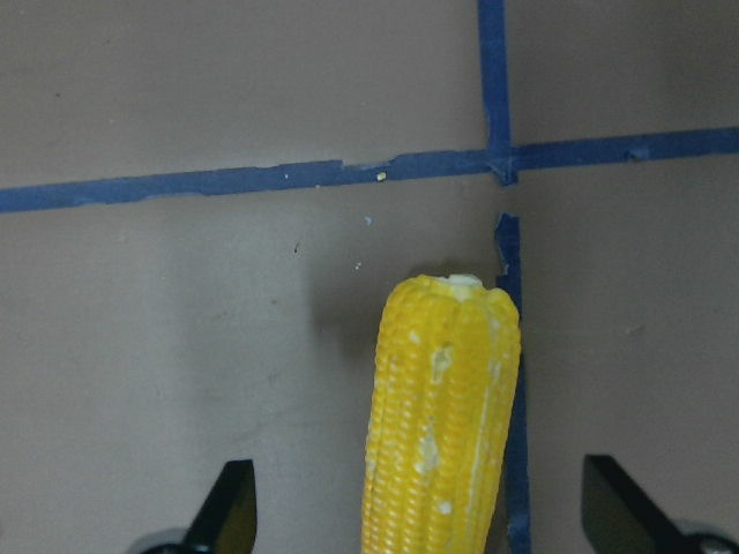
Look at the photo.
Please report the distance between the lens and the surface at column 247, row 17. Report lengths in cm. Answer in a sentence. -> The camera sees the surface at column 247, row 17 at a depth of 19.1 cm.
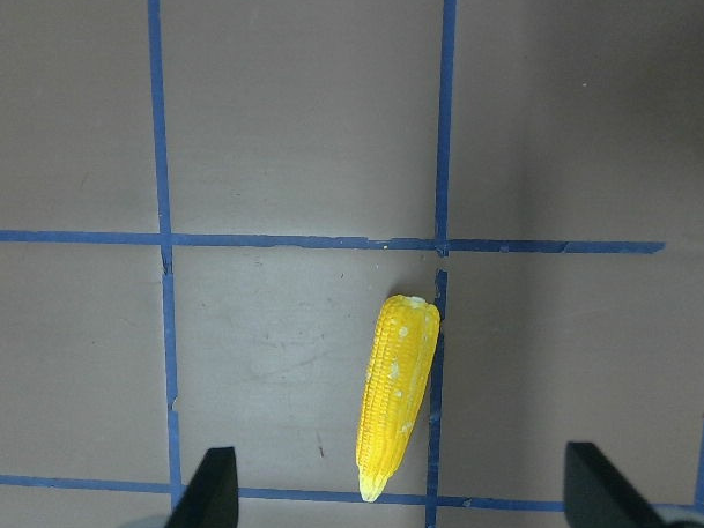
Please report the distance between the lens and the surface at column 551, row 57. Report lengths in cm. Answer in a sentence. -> The camera sees the surface at column 551, row 57 at a depth of 42.6 cm.
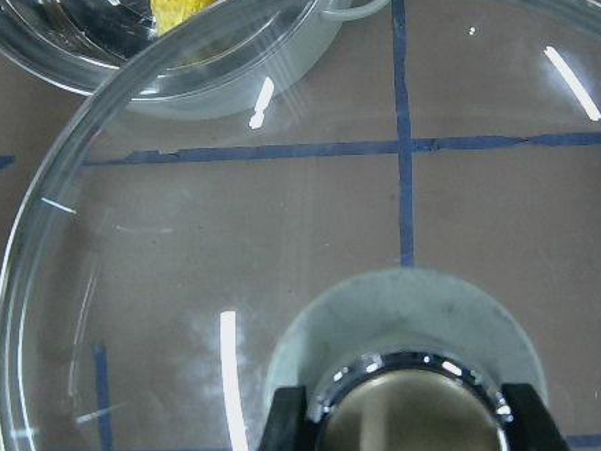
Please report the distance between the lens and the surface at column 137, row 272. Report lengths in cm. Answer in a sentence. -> The camera sees the surface at column 137, row 272 at a depth of 46.3 cm.
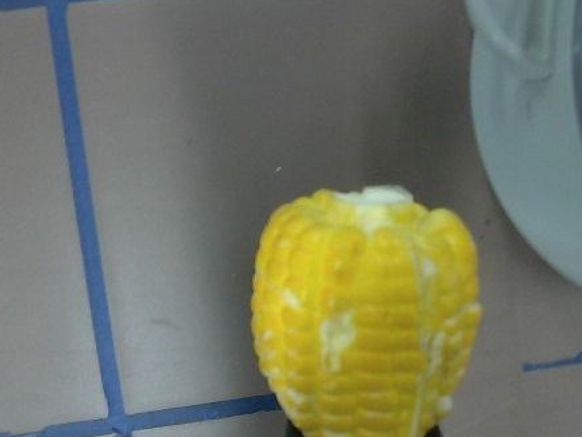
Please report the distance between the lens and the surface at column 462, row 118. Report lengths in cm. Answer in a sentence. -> The camera sees the surface at column 462, row 118 at a depth of 34.8 cm.
